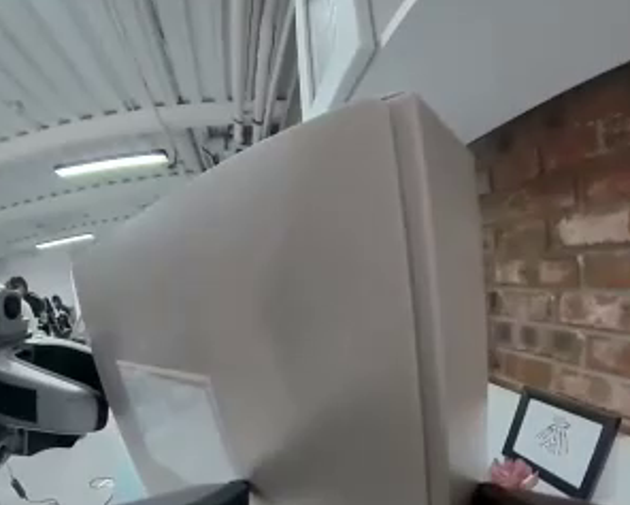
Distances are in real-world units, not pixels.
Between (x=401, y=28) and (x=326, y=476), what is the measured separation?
0.34 m

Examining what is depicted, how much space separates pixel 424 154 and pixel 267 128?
3356 millimetres

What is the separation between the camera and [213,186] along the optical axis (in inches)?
3.25

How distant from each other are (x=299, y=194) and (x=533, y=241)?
534mm

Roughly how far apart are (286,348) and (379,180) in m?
0.04

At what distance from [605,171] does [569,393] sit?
33.2cm

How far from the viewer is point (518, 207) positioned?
1.628ft

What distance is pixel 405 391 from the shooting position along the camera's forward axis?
5.4cm

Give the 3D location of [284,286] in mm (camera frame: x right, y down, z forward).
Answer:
(-7, 7, 70)

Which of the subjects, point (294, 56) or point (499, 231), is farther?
point (294, 56)

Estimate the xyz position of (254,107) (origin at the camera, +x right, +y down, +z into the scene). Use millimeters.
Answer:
(-524, -1234, 2763)

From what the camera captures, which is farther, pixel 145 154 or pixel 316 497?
pixel 145 154

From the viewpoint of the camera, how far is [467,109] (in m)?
0.42

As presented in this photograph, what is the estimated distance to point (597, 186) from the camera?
1.140 ft

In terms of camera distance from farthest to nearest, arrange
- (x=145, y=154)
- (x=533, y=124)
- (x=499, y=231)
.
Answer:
(x=145, y=154)
(x=499, y=231)
(x=533, y=124)

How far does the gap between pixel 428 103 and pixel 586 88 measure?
9.01 inches

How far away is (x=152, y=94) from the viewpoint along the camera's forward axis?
2932 mm

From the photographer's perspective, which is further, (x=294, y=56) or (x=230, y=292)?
(x=294, y=56)

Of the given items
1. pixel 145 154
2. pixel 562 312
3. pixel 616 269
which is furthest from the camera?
pixel 145 154

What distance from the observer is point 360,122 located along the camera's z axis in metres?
0.06

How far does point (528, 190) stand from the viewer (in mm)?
472

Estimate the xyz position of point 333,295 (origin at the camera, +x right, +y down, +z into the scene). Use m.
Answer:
(0.003, 0.008, 0.063)

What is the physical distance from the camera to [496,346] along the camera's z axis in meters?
0.54
